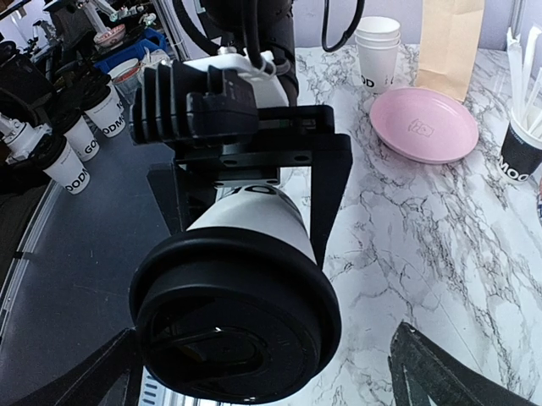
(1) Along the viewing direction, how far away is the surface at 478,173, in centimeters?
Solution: Somewhere near 38 cm.
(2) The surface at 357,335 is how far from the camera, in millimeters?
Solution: I'd estimate 297 mm.
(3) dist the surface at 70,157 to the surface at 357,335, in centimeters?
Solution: Around 60 cm, point to point.
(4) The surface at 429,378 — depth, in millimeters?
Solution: Around 66 mm.
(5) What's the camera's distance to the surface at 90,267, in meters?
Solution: That's 0.43 m.
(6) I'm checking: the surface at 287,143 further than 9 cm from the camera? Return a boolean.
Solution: True
